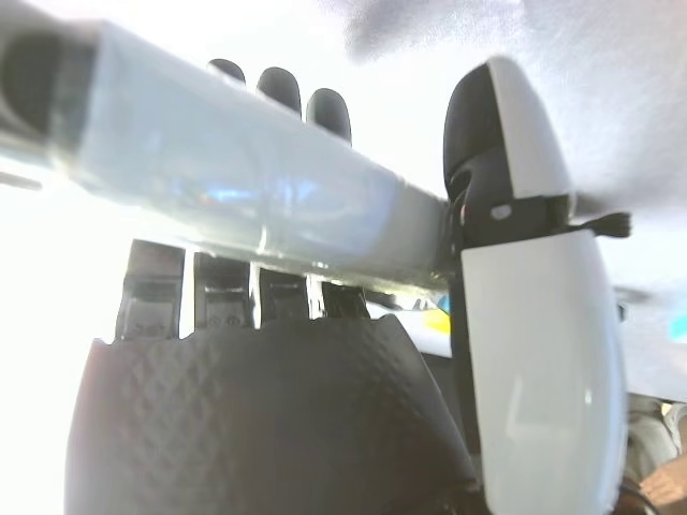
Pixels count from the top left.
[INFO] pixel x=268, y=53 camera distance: 15.1 cm.
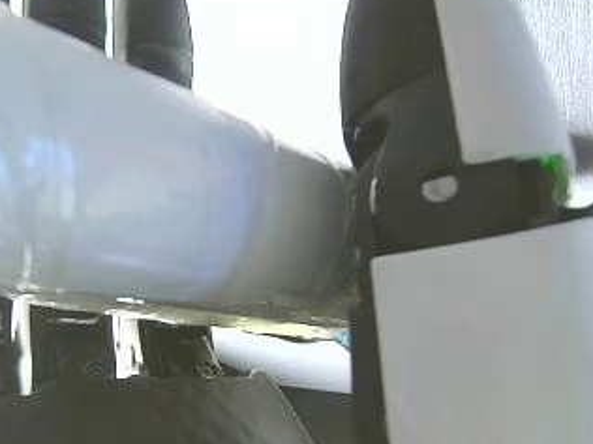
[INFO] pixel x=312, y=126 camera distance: 20.3 cm.
